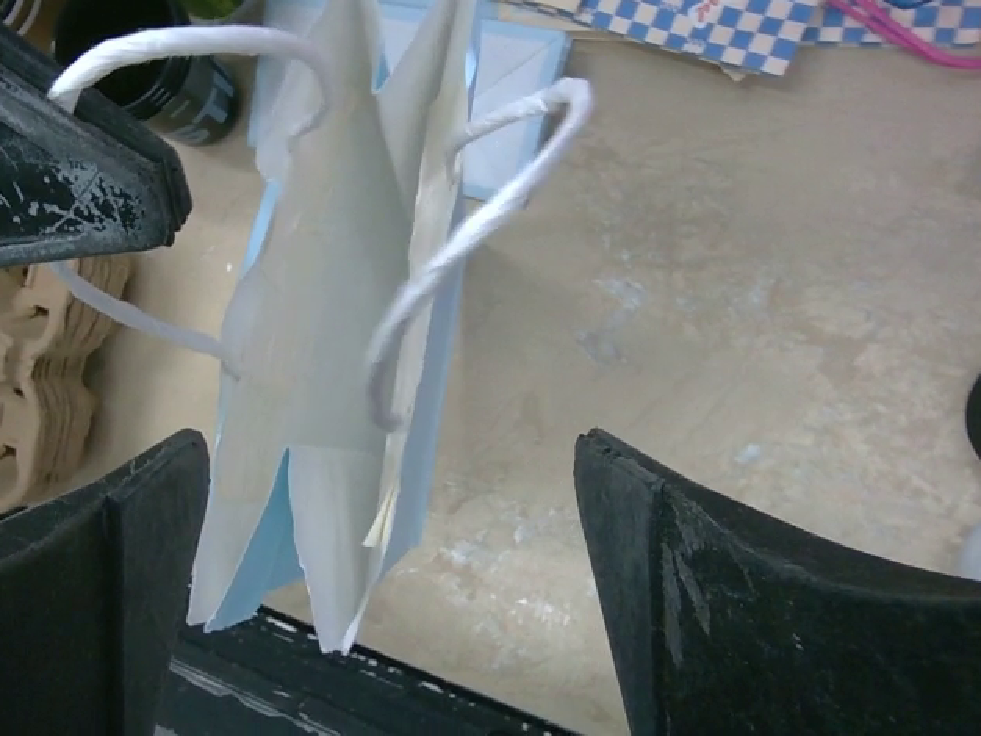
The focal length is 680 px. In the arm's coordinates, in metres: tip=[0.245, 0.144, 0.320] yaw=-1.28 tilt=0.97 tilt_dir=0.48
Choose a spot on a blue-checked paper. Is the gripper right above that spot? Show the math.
Blue-checked paper: at (948, 22)
Where the gripper would land: (523, 413)
Gap right in the image ≈ 0.245 m
Gap up in the image ≈ 0.223 m
Image right, in the arm's axes = (cos(yaw), sin(yaw)) = (cos(-1.28), sin(-1.28)) = (0.287, -0.958)
Image up, in the arm's axes = (-sin(yaw), cos(yaw)) = (0.958, 0.287)
Move = gap right × image right + gap up × image up = 0.245 × (0.287, -0.958) + 0.223 × (0.958, 0.287) = (0.284, -0.171) m
Target = tip + move = (0.245, 0.144) + (0.284, -0.171) = (0.529, -0.027) m
Length of the move = √(0.284² + (-0.171)²) = 0.332 m
Lined up (within 0.02 m)? 0.332 ≥ 0.02, so no
